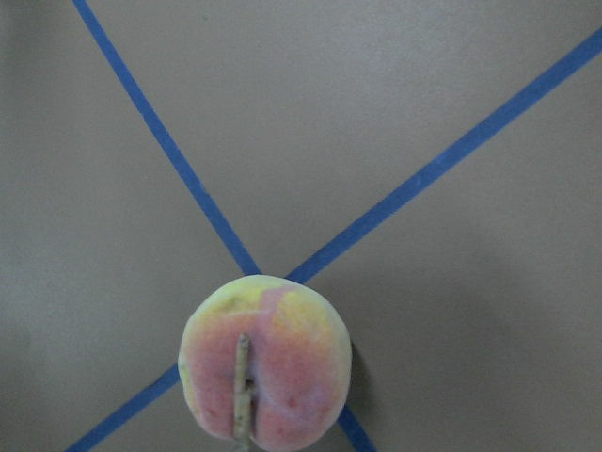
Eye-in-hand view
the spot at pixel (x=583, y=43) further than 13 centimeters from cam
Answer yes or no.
Yes
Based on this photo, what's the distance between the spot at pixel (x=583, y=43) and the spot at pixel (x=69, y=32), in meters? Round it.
0.36 meters
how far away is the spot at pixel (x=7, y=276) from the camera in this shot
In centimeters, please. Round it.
33 centimeters
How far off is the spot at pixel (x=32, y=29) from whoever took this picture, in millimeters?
364 millimeters
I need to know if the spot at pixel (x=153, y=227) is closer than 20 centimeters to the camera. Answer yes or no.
No
